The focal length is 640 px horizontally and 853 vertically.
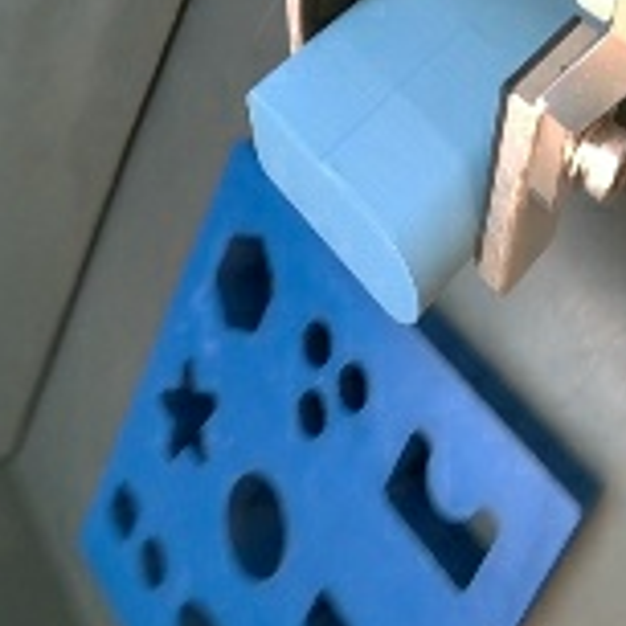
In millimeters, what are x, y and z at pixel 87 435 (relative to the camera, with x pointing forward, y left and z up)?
(509, 171, -70)

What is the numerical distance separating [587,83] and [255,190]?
260mm

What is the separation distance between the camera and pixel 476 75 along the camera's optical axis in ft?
0.456

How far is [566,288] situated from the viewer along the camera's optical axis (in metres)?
0.300

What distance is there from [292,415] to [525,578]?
0.129 meters

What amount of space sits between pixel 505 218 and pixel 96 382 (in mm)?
435

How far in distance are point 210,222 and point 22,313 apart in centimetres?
22.7

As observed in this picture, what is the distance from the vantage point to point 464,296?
1.087 feet

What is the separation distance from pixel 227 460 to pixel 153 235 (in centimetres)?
16.6

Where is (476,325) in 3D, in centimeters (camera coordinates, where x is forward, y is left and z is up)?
(32.7, -8.5, -0.5)

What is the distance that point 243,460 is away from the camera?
0.351 m

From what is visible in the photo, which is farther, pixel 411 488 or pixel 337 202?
pixel 411 488

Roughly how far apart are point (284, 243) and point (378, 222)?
0.213 metres

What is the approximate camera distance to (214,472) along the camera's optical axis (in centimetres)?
36.3

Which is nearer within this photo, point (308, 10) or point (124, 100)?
point (308, 10)

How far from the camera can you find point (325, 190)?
13.9 cm

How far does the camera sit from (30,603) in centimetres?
49.9

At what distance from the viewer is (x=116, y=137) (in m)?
0.478

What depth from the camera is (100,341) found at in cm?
50.2

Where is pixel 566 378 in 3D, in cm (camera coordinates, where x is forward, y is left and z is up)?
(30.0, -12.2, -2.4)

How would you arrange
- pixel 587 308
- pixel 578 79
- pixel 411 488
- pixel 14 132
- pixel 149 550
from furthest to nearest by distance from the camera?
pixel 14 132 → pixel 149 550 → pixel 411 488 → pixel 587 308 → pixel 578 79

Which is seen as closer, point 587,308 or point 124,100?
point 587,308

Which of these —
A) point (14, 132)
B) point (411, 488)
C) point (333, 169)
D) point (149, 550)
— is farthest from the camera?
point (14, 132)
